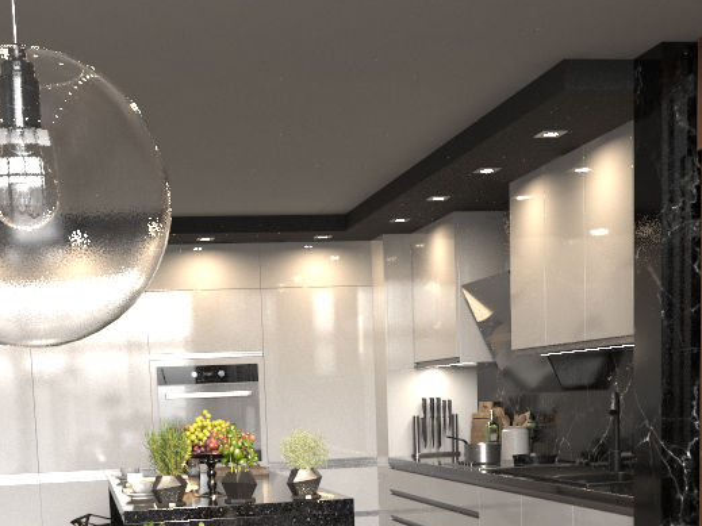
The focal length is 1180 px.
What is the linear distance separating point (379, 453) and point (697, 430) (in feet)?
12.8

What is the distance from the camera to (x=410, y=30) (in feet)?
12.8

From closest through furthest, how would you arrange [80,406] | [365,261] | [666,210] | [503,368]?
[666,210]
[503,368]
[80,406]
[365,261]

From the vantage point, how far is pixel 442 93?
470 cm

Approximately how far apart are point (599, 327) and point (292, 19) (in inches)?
79.0

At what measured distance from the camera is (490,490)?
225 inches

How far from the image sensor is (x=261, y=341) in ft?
25.4

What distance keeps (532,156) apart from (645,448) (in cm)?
170

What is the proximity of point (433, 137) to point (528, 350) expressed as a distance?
1133 millimetres

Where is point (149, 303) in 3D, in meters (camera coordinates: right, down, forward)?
(-1.28, 0.25, 7.62)

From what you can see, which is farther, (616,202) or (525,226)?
(525,226)

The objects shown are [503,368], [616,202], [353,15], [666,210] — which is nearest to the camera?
[353,15]

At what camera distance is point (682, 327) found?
4.10 metres

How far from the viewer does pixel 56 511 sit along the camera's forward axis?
7.33 meters

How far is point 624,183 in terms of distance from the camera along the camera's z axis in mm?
4859

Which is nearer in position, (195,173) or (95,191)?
(95,191)

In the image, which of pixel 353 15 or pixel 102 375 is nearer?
pixel 353 15

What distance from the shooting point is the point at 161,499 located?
454 cm

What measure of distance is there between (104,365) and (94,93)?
6.74 meters

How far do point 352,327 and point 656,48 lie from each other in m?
3.97

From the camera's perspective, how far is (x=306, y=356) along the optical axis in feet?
25.6

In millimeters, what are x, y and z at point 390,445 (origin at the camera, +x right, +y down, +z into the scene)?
(258, 1145, 7565)

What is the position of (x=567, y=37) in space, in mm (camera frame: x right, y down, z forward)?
(676, -683, 4068)
